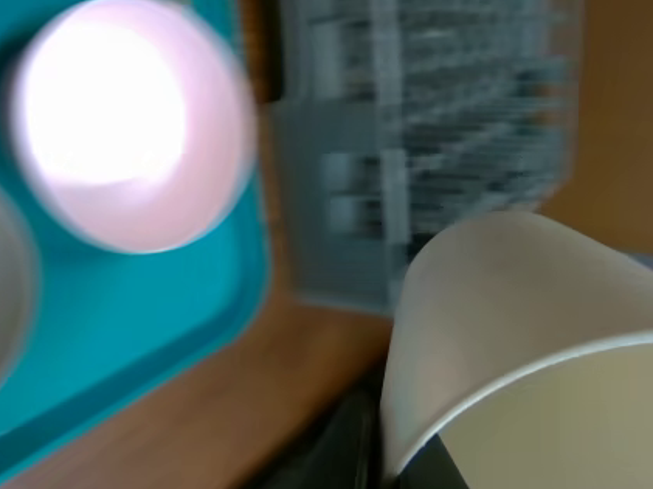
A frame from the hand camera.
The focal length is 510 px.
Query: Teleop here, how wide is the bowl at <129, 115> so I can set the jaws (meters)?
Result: 0.118 meters.
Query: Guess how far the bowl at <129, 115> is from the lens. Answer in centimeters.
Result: 26.7 centimeters.
